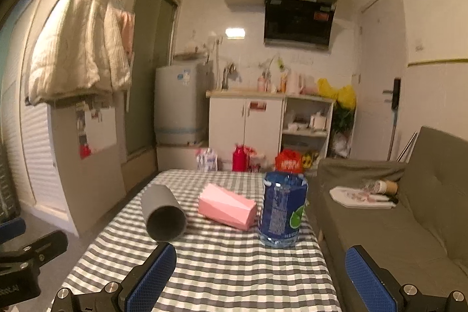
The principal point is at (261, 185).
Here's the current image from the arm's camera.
- I need the 3D location of the grey cup in the camera's coordinate frame (x right, y down, z forward). What is it in inches?
= [-6.8, 2.5, 13.1]
- pos of the blue bottle relative to cam, x right, y down, z forward, in inches
= [1.2, 0.2, 10.9]
